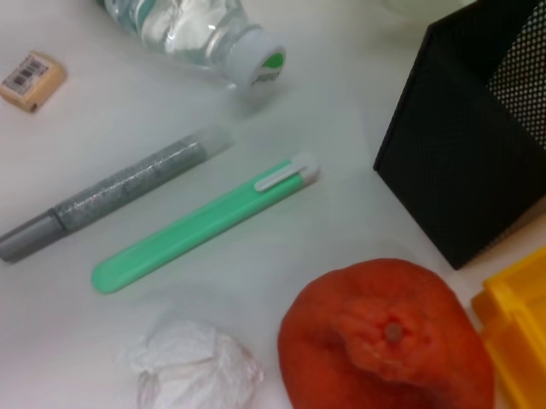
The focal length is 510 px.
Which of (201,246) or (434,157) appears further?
(201,246)

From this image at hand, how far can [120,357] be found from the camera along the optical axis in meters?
0.242

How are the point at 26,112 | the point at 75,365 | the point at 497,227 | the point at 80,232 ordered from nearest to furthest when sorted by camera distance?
the point at 497,227 → the point at 75,365 → the point at 80,232 → the point at 26,112

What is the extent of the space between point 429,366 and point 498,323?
3.7 cm

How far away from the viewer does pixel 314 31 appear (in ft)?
1.072

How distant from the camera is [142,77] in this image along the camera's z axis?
30.8 centimetres

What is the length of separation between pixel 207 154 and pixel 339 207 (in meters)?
0.079

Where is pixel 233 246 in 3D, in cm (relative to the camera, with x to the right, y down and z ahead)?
(-2.3, 2.1, 26.5)

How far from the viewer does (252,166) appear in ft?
0.935

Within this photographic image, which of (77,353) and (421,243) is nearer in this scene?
(77,353)

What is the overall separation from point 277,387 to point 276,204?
92mm

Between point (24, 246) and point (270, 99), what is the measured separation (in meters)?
0.153

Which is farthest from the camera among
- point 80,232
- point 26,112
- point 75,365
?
point 26,112

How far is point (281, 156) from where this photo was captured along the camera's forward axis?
0.288m

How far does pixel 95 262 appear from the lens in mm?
260

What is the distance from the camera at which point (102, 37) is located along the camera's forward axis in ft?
1.051

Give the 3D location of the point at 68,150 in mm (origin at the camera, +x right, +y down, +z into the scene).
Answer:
(-116, -31, 287)

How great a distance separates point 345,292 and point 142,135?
14.9 cm

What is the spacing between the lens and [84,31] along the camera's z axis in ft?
1.056

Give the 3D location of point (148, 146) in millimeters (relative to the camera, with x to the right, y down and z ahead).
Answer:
(-73, -33, 289)

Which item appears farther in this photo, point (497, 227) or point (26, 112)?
point (26, 112)

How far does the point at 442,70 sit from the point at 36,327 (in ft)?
0.696

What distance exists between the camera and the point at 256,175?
28.3 centimetres
